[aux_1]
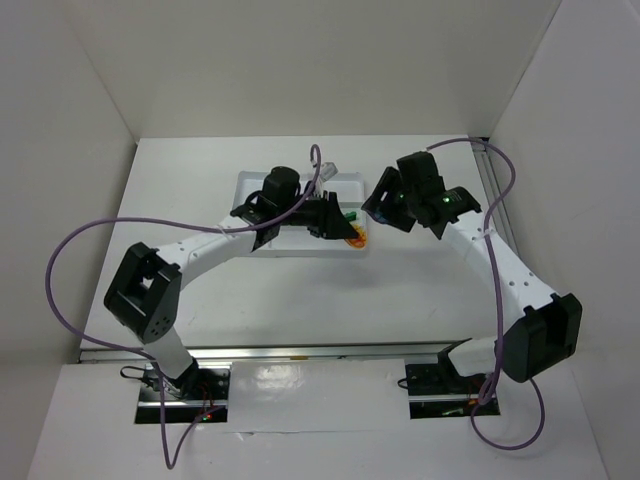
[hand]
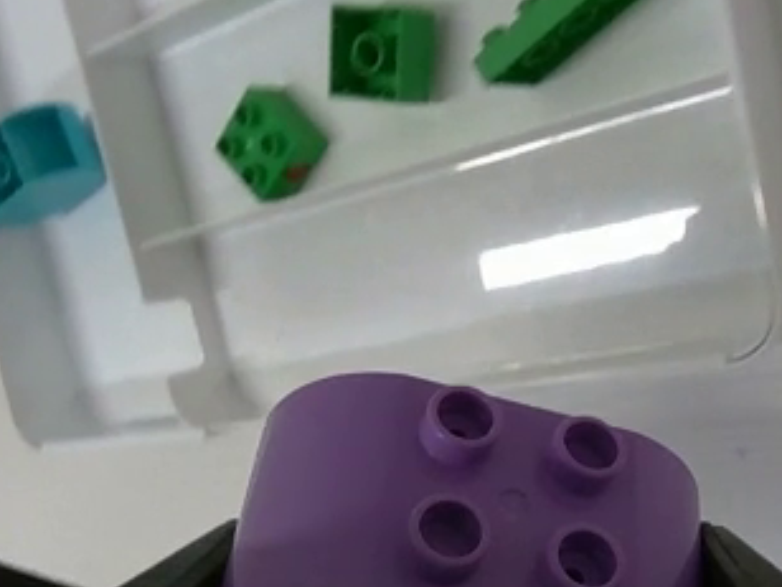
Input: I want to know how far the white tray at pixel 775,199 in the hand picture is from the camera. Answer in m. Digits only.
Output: 0.306
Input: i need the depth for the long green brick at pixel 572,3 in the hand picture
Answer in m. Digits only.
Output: 0.296
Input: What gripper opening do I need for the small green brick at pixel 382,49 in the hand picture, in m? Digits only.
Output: 0.039
